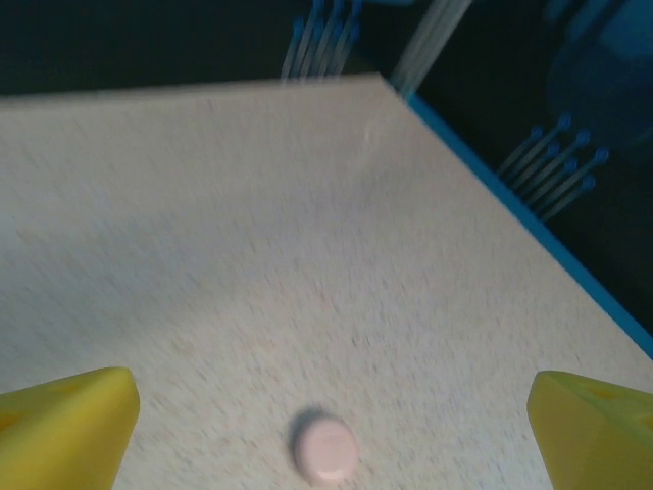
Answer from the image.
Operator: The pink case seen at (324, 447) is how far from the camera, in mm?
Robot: 306 mm
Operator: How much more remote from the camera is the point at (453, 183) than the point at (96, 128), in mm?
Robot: 201 mm
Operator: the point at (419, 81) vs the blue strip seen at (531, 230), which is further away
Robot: the point at (419, 81)
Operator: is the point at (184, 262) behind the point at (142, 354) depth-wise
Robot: yes
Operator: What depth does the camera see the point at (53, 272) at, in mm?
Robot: 317 mm
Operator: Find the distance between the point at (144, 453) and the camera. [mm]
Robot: 269 mm
